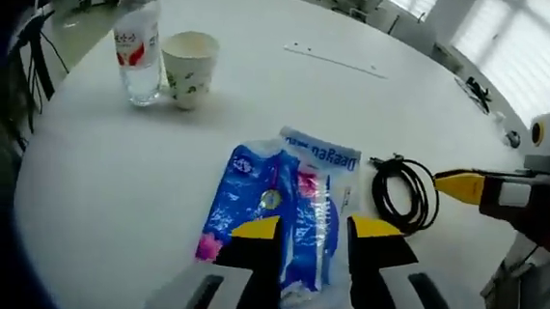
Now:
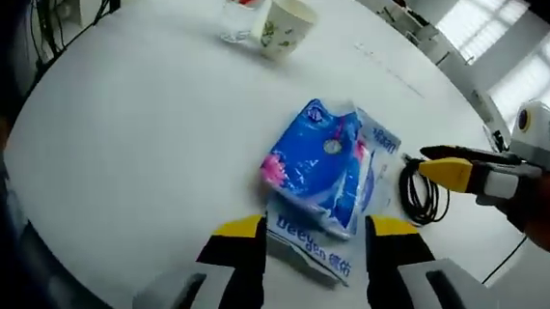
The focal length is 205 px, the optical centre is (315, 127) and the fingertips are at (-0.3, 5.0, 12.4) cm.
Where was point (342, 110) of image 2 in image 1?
[272, 149]
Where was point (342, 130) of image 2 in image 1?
[277, 175]
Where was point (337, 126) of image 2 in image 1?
[272, 169]
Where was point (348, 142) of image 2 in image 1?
[286, 191]
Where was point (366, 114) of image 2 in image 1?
[308, 137]
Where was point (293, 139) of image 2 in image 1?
[226, 205]
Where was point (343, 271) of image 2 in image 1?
out of view
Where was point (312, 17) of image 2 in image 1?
[212, 48]
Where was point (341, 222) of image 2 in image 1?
[306, 284]
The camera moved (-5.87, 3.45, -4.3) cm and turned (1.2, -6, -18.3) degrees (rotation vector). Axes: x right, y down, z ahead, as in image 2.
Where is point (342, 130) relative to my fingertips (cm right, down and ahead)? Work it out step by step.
Same point in image 1: (277, 175)
Lens distortion: small
With the camera's turn undone = (277, 175) rotated by (-1.2, 6, 18.3) degrees = (285, 168)
Shift in x = 285 - 342 = -57 px
Pixels from centre = 285 - 315 = -30 px
Depth = (focal length · move right - pixels from centre · move ahead) / shift = (205 · (-5.87) - (-30) · (-4.3)) / (-57) = (-1203.35 - 129) / (-57) = -1332.35 / (-57) = 23.4 cm
Right of the camera = (x - centre x) · depth / focal length = (342 - 315) · 23.4 / 205 = 3.1 cm
Down from the camera = (y - centre y) · depth / focal length = (130 - 127) · 23.4 / 205 = 0.3 cm
From the fingertips = (right, down, depth) - fingertips = (3.1, 0.3, 23.4) - (-0.3, 5.0, 12.4) = (3.4, -4.7, 11.0) cm
Between the fingers? no
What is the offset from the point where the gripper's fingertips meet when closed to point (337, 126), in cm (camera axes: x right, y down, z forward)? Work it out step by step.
Same point in image 1: (272, 169)
Lens distortion: small
With the camera's turn undone = (272, 169) rotated by (-1.2, 6, 18.3) degrees = (282, 161)
Shift in x = 282 - 337 = -55 px
Pixels from centre = 282 - 315 = -33 px
Depth = (focal length · move right - pixels from centre · move ahead) / shift = (205 · (-5.87) - (-33) · (-4.3)) / (-55) = (-1203.35 - 141.9) / (-55) = -1345.25 / (-55) = 24.5 cm
Right of the camera = (x - centre x) · depth / focal length = (337 - 315) · 24.5 / 205 = 2.6 cm
Down from the camera = (y - centre y) · depth / focal length = (126 - 127) · 24.5 / 205 = -0.1 cm
From the fingertips = (right, down, depth) - fingertips = (2.6, -0.1, 24.5) - (-0.3, 5.0, 12.4) = (2.9, -5.1, 12.1) cm
Between the fingers? no
